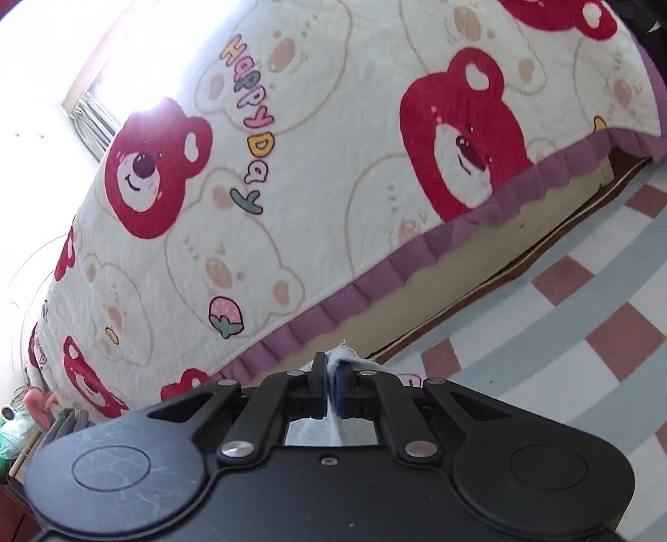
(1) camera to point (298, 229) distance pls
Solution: 15.5 inches.
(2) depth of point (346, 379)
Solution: 4.1 inches.
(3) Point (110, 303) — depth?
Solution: 19.0 inches.
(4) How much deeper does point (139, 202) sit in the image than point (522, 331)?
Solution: 4.1 inches.
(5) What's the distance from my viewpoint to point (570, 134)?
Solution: 11.6 inches.
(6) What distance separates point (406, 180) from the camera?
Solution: 13.6 inches.
